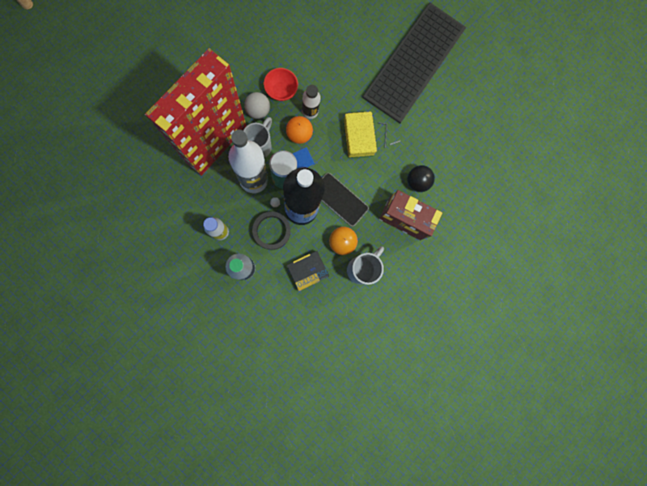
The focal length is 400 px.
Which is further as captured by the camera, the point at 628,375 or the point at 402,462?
the point at 628,375

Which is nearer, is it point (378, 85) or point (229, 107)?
point (229, 107)

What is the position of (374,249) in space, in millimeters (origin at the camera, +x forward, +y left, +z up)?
(1071, -137, -16)

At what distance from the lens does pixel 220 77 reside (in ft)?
2.578

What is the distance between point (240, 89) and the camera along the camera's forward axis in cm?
109.1

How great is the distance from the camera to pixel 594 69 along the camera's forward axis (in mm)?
1186

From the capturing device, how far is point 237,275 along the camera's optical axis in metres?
0.923

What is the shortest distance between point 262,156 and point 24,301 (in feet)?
2.309

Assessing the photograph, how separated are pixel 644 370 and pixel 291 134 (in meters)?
1.163

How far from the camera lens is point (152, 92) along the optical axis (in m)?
1.071

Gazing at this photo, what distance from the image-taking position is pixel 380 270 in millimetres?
980

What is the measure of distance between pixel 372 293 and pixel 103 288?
692 millimetres

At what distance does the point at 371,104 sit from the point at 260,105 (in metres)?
0.314

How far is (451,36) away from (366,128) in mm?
391

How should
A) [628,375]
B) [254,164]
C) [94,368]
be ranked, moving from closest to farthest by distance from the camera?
[254,164] → [94,368] → [628,375]

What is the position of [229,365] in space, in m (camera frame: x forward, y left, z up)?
(1.007, 0.240, -0.312)

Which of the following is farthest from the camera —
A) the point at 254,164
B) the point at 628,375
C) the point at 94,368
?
the point at 628,375

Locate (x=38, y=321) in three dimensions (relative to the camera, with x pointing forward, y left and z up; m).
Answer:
(0.983, 0.709, -0.194)

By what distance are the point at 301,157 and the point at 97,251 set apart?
581 mm

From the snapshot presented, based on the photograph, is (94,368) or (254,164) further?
(94,368)

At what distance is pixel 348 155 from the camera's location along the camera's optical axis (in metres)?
1.089

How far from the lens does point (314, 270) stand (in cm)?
102.4

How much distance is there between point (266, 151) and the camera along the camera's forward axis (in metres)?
1.042
